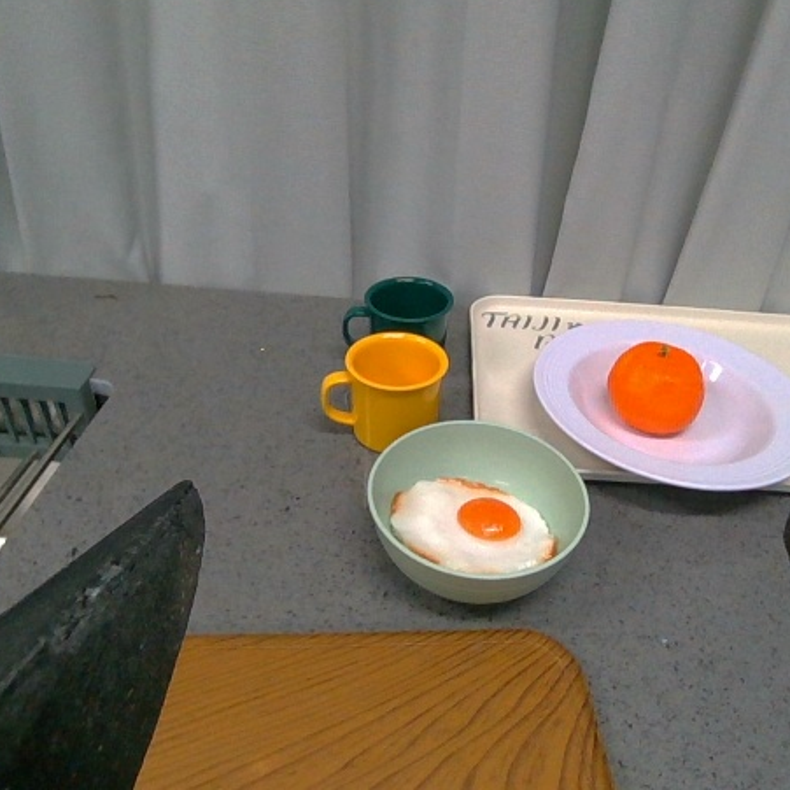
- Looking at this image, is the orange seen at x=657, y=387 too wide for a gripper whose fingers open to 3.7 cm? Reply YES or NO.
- YES.
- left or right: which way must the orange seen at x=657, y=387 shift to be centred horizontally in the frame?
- Left.
